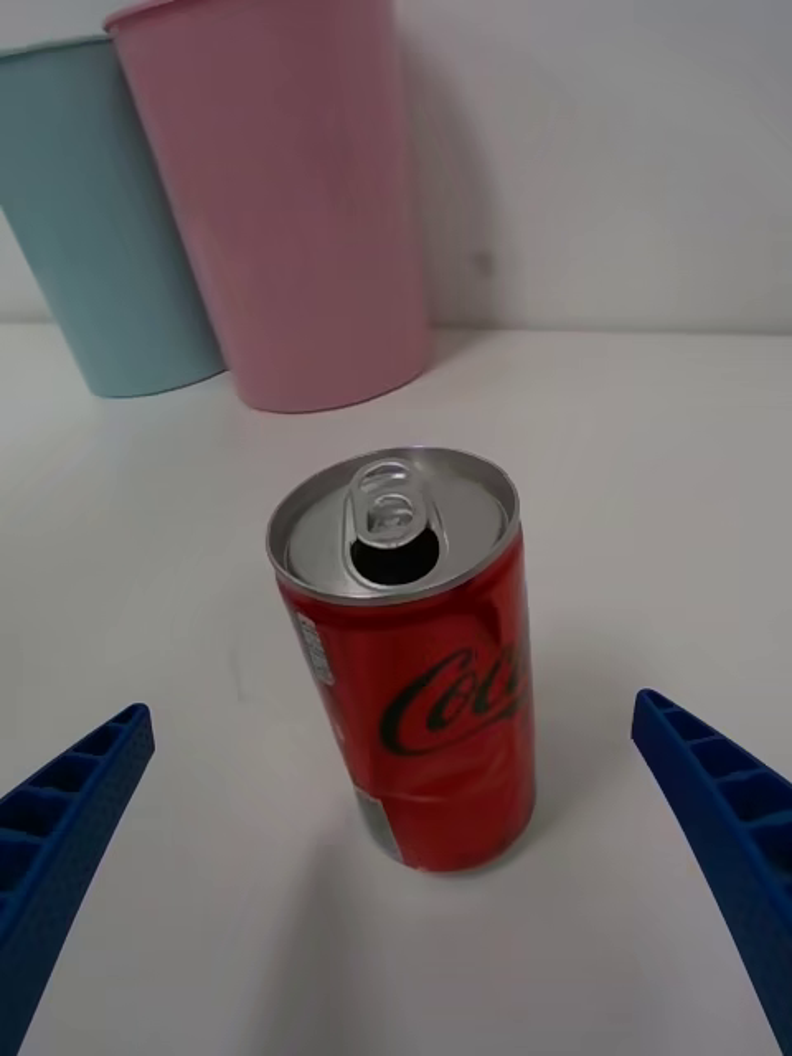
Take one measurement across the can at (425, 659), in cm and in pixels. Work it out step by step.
Real size ≈ 4.7 cm
Endpoints: (311, 672), (528, 649)
Size in the image = √((528 − 311)² + (672 − 649)²) = 218 px
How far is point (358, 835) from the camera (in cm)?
18.6
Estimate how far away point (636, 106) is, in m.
0.384
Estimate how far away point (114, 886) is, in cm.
18.5
